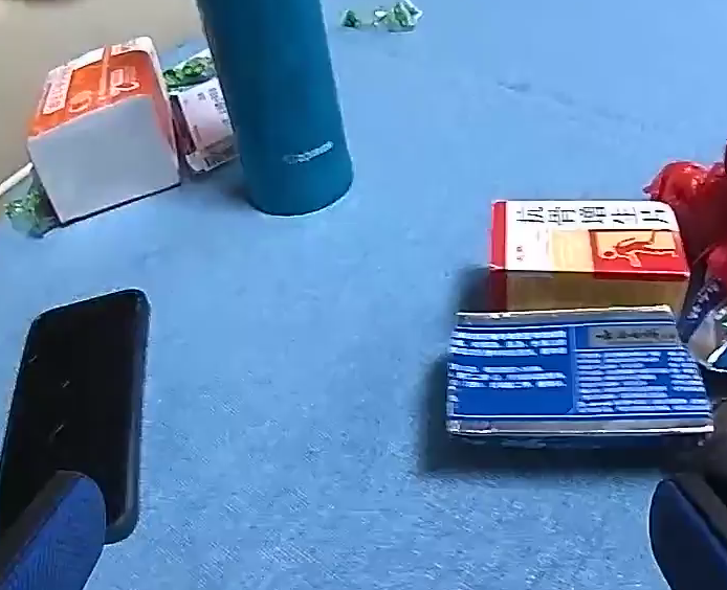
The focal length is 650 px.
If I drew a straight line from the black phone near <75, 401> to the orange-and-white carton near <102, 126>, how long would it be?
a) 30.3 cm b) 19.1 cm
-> b
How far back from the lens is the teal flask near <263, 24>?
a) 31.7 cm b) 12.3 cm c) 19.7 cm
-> a
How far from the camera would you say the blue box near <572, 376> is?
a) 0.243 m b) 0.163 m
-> a
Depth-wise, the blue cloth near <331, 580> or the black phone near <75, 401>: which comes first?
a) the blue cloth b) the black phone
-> a
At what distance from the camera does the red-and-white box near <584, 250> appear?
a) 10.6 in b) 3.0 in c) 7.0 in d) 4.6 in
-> a
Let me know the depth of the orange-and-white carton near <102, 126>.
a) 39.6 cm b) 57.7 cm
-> a
